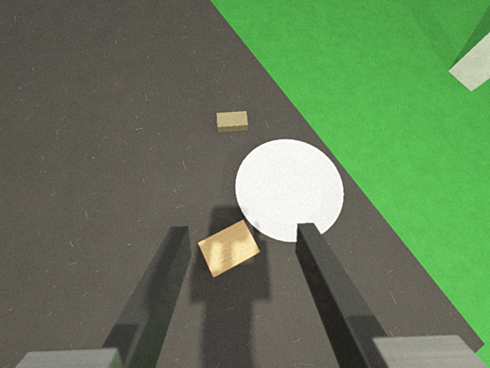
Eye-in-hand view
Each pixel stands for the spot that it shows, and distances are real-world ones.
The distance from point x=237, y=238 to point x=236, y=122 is 20 cm.
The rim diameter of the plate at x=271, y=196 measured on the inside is 17 cm.
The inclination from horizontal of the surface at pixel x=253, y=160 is 25°.
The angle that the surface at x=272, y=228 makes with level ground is 25°.
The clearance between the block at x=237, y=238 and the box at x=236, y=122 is 17 cm.
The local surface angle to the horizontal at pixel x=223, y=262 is 0°.
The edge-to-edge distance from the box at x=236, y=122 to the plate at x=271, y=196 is 5 cm.
